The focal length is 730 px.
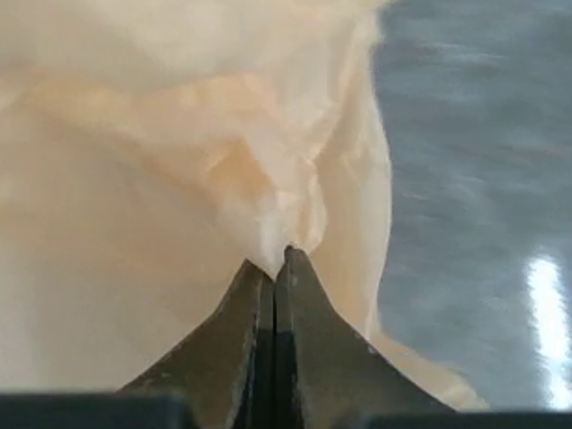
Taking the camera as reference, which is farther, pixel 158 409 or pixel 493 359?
pixel 493 359

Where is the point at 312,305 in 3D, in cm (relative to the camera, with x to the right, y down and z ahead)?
(0.4, 1.4, 11.6)

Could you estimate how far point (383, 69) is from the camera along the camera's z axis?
32.2 cm

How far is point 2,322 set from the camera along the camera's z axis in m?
0.239

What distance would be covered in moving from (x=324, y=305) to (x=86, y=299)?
0.137m

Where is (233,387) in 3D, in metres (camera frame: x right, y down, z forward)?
(-0.006, 0.019, 0.083)

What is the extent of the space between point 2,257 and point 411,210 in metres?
0.170

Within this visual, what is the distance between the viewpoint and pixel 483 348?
0.324 m

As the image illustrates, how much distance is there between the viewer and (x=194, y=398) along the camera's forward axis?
3.15 inches

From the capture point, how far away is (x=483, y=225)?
1.079 feet

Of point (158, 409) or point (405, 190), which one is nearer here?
point (158, 409)

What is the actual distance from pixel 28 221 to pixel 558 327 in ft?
0.772

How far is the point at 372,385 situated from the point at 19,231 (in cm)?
18.0

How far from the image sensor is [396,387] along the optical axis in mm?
85

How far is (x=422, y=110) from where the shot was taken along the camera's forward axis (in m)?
0.326

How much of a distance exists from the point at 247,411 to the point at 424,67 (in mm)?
275

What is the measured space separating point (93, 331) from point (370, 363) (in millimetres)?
160

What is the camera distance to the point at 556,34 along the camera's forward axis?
1.147 ft

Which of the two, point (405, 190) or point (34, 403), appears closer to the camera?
point (34, 403)

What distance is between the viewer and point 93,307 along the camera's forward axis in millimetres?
233

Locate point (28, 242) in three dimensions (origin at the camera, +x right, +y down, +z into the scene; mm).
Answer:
(-83, 9, 236)
